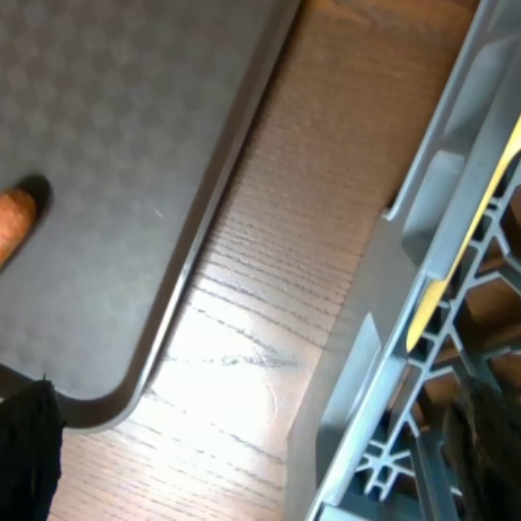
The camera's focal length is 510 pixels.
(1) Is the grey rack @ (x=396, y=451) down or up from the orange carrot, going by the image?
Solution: down
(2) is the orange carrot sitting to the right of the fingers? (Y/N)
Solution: N
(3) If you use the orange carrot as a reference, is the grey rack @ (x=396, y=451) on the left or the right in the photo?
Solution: right
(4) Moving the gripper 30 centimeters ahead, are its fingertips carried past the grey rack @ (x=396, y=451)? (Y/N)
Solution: Y
